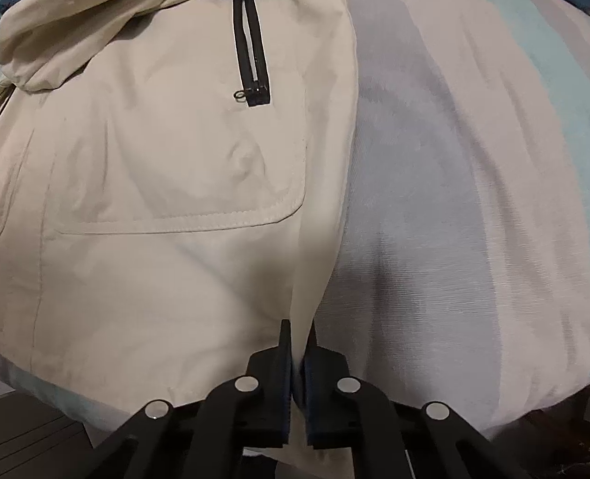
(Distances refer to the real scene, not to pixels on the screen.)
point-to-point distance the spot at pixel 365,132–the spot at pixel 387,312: 99 mm
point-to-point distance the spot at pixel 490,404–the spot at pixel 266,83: 242 mm
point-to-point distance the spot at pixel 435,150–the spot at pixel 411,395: 140 mm
